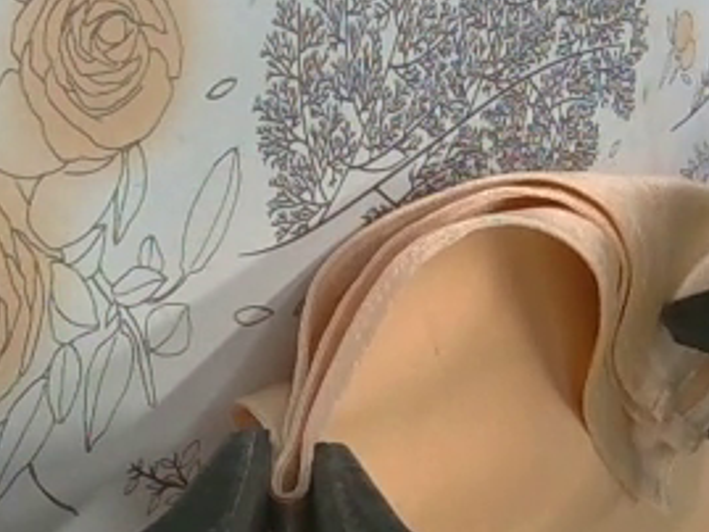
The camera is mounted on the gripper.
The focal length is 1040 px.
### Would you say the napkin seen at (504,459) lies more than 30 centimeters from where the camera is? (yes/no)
no

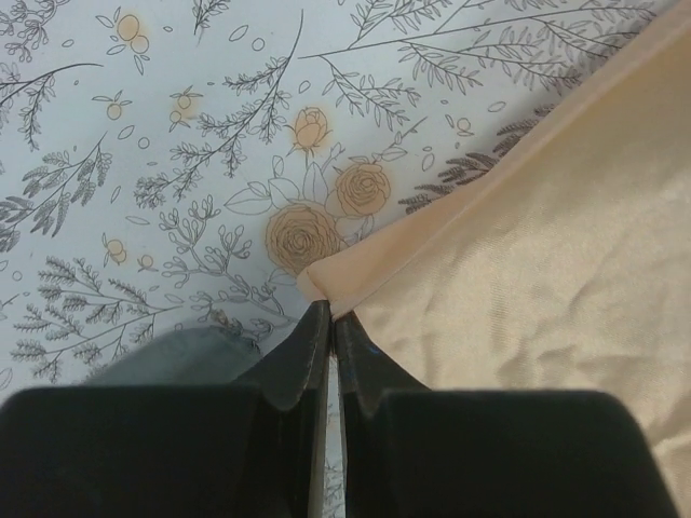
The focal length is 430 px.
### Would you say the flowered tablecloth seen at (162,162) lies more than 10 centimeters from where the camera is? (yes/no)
yes

